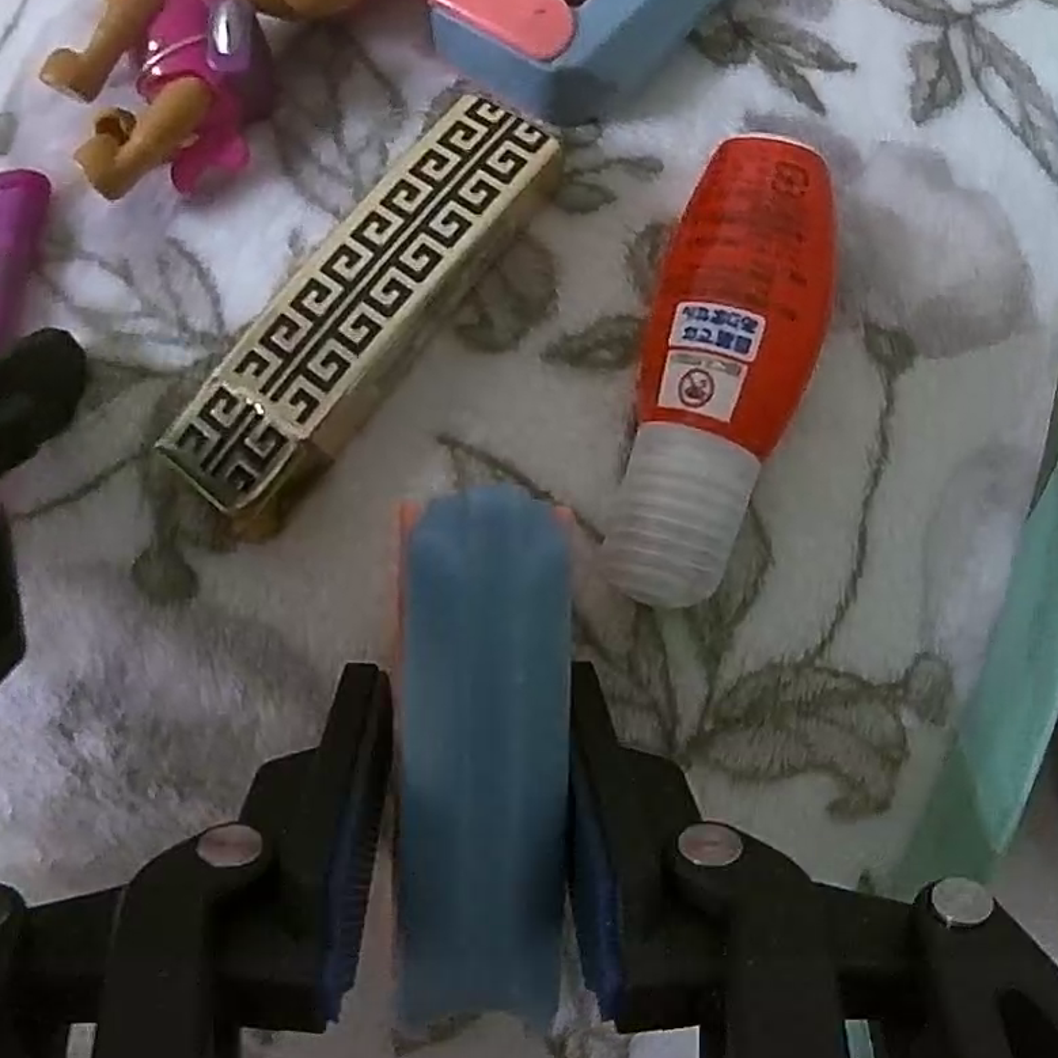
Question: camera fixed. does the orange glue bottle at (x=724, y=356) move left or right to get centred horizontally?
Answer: Left.

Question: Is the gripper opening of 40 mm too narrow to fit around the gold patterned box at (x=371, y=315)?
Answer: No.

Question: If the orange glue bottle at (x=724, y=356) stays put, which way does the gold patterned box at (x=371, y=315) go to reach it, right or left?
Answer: Right.

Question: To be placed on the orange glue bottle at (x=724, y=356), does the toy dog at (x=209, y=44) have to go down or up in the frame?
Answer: Down.

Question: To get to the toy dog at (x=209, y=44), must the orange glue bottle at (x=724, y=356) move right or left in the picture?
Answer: Left.

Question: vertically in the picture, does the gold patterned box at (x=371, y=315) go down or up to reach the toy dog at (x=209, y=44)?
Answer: Up.

